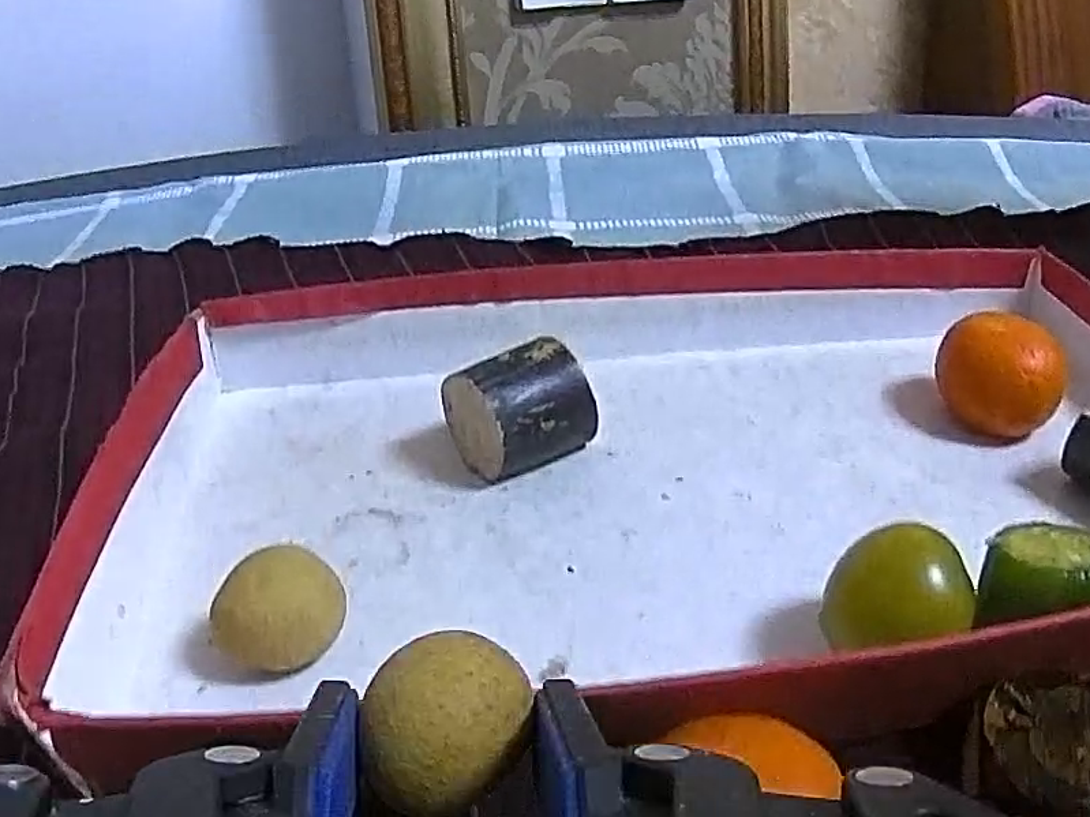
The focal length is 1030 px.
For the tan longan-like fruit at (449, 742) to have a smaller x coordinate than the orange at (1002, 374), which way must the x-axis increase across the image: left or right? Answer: Right
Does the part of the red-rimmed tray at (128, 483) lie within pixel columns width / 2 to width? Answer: No
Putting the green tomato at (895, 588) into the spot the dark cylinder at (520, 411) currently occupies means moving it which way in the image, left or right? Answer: Left
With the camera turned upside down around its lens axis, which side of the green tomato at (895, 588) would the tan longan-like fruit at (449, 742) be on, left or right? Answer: Right
